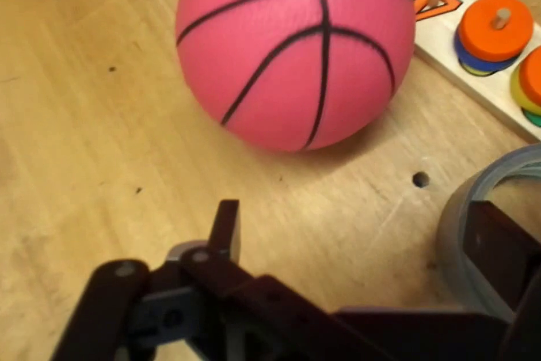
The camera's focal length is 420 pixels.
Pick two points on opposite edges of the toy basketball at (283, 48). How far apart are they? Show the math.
Real span ≈ 10.8 cm
Opposite edges: (177, 48), (413, 48)
Span in pixels = 413 − 177 = 236 px
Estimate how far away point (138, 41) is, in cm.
30.8
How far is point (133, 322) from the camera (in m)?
0.099
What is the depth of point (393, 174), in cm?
25.2
